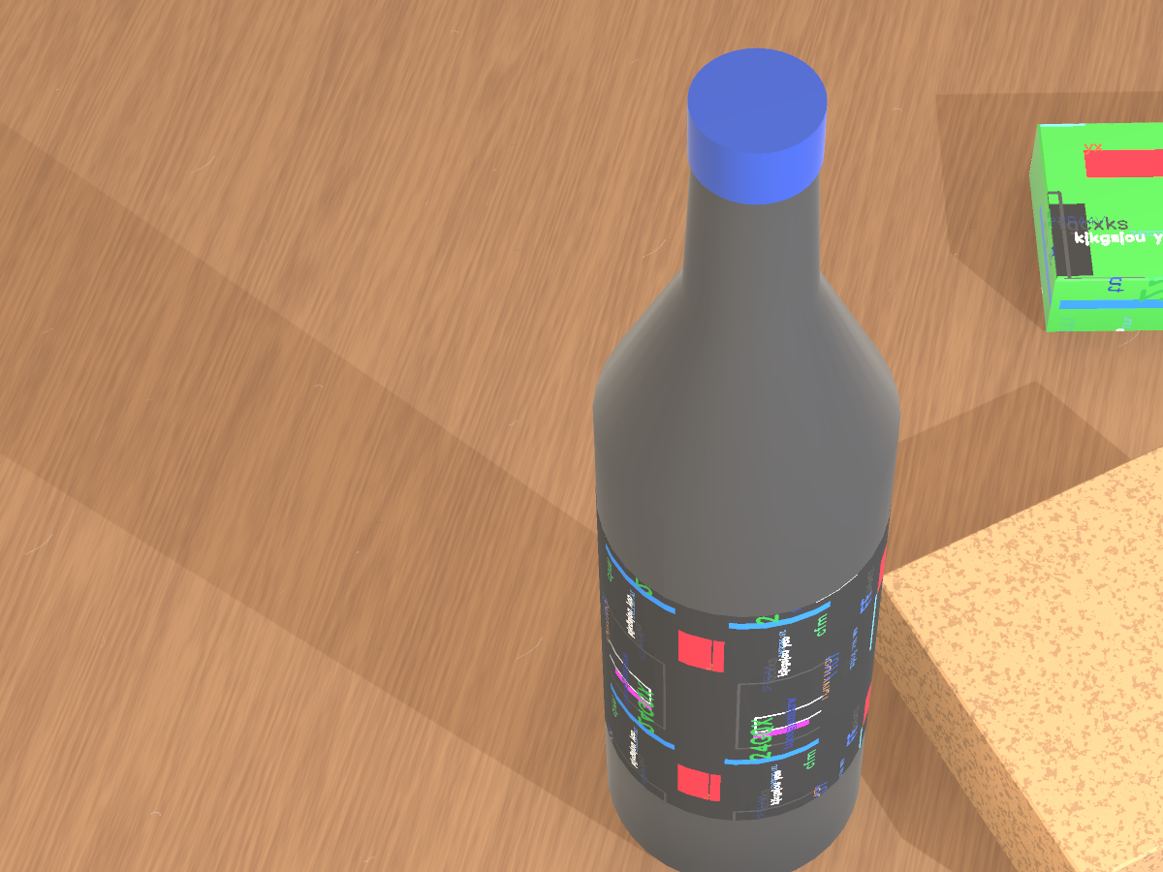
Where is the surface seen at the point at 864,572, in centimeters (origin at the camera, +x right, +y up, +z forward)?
(7.2, -3.5, 73.2)

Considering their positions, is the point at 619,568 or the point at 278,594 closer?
the point at 619,568

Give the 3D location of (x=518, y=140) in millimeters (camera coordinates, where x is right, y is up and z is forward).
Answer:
(-22, 103, 1010)

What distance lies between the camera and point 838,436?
2.251 feet

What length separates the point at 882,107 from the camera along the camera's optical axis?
1.014m

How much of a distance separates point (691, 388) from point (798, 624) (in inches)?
3.33

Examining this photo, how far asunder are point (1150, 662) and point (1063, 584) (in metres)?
0.035

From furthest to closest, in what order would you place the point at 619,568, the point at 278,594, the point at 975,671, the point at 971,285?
the point at 971,285 > the point at 278,594 > the point at 975,671 > the point at 619,568

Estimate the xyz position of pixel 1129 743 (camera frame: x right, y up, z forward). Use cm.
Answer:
(15.6, -8.7, 82.0)

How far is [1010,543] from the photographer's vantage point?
0.860m

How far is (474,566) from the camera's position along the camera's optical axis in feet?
2.985

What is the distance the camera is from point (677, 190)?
0.995 metres

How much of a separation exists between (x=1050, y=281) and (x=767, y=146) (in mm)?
352

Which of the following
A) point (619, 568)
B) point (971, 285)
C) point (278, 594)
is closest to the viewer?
point (619, 568)

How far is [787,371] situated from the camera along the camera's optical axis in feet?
2.196

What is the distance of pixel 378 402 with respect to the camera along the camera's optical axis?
3.108 ft

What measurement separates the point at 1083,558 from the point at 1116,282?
11.8 cm

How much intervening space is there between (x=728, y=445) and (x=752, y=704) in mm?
105

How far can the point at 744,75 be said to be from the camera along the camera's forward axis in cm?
62.4

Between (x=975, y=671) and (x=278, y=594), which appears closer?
(x=975, y=671)

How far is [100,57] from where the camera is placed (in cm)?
103.7

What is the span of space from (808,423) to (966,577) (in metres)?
0.190
